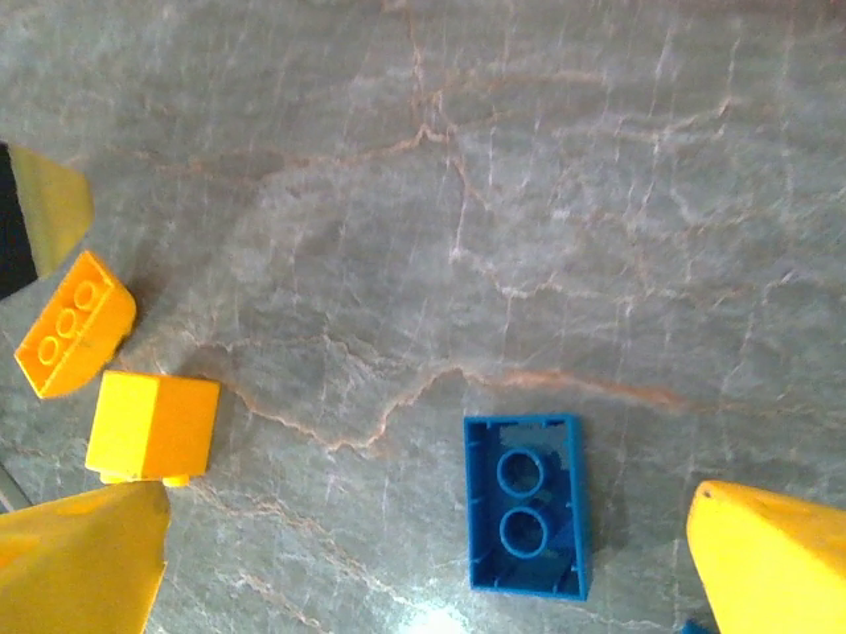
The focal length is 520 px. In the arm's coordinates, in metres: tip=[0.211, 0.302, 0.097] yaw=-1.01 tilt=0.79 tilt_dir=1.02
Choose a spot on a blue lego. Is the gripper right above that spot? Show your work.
Blue lego: pixel (526, 506)
Spot straight below the gripper: (517, 481)
Gap right in the picture ~ 0.002 m
Gap up in the picture ~ -0.007 m
Picture right, in the arm's axes = (cos(yaw), sin(yaw)) = (cos(-1.01), sin(-1.01)) = (0.532, -0.847)
Picture up, in the arm's axes = (-sin(yaw), cos(yaw)) = (0.847, 0.532)
Move = gap right * picture right + gap up * picture up = 0.002 * (0.532, -0.847) + (-0.007) * (0.847, 0.532) = (-0.005, -0.005) m
Goal = tip + move = (0.211, 0.302) + (-0.005, -0.005) = (0.206, 0.297) m
Length of the move = sqrt((-0.005)**2 + (-0.005)**2) = 0.007 m
Lined up (within 0.02 m)? 0.007 < 0.02, so yes
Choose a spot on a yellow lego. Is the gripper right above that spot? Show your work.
Yellow lego: pixel (153, 425)
Spot straight below the gripper: (517, 481)
Gap right in the picture ~ -0.136 m
Gap up in the picture ~ 0.016 m
Picture right, in the arm's axes = (cos(yaw), sin(yaw)) = (cos(-1.01), sin(-1.01)) = (0.532, -0.847)
Picture up, in the arm's axes = (-sin(yaw), cos(yaw)) = (0.847, 0.532)
Move = gap right * picture right + gap up * picture up = -0.136 * (0.532, -0.847) + 0.016 * (0.847, 0.532) = (-0.059, 0.124) m
Goal = tip + move = (0.211, 0.302) + (-0.059, 0.124) = (0.152, 0.426) m
Length of the move = sqrt((-0.059)**2 + 0.124**2) = 0.137 m
Lined up (within 0.02 m)? 0.137 >= 0.02, so no
